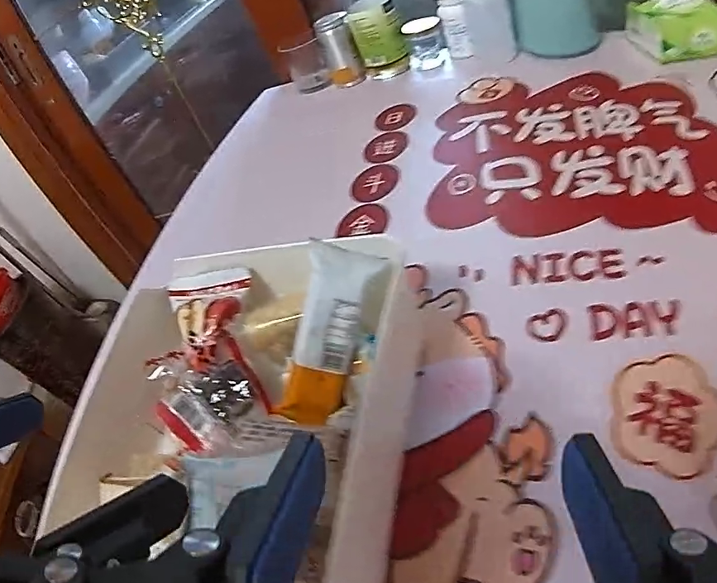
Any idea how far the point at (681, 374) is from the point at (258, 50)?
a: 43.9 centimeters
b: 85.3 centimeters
b
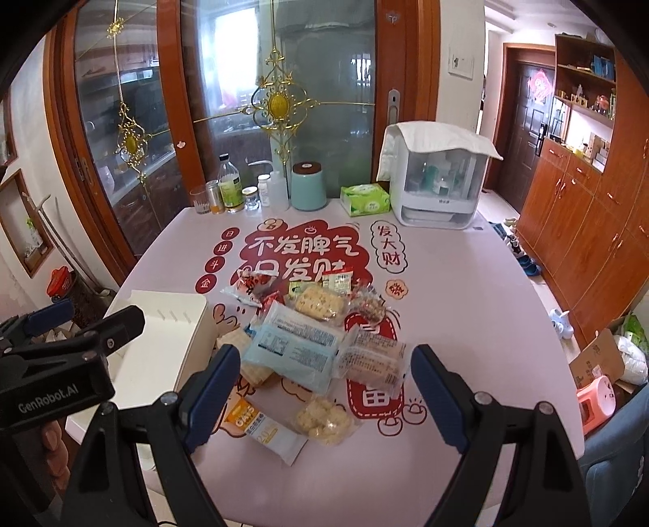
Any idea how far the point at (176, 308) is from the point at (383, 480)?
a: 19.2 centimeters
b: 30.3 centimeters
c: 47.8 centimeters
c
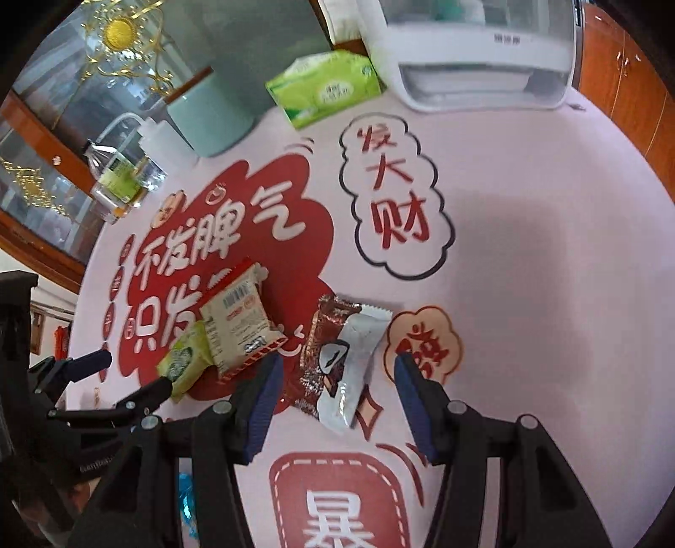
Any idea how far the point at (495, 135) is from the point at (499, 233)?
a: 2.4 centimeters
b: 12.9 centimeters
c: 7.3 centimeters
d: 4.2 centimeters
b
